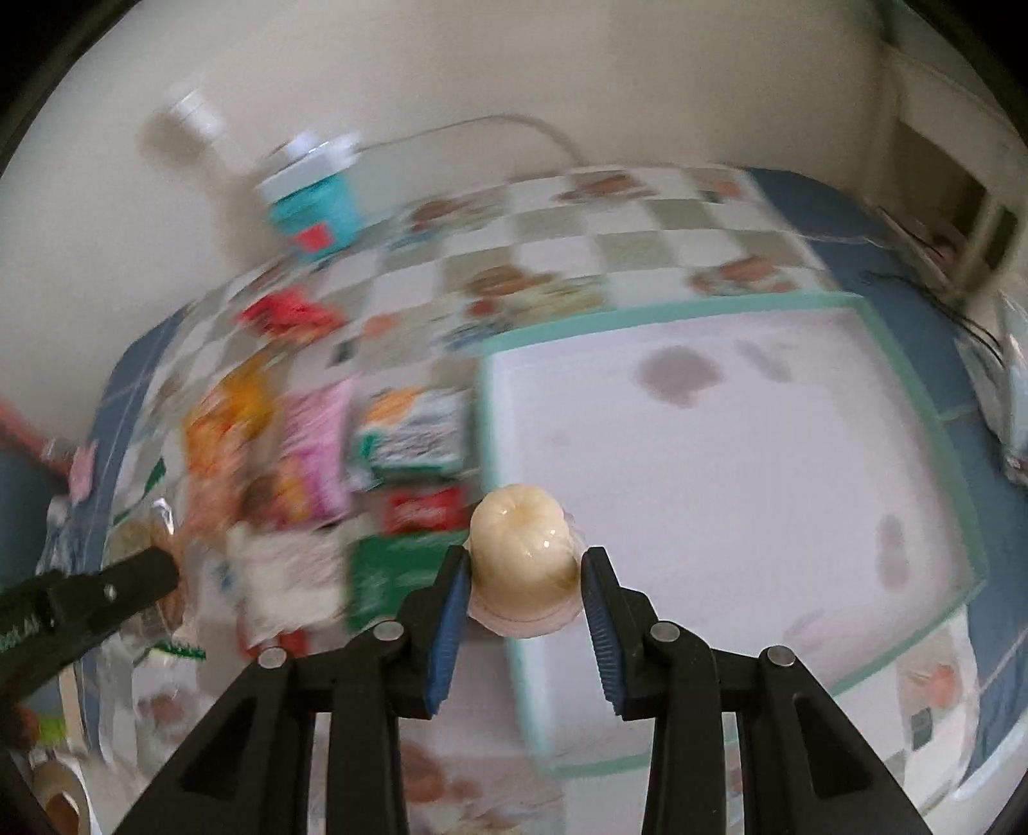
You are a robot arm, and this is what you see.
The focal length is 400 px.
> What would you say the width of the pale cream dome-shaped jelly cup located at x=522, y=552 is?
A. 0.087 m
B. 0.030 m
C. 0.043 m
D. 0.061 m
B
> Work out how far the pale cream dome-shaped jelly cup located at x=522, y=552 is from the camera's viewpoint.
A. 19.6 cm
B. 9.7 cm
B
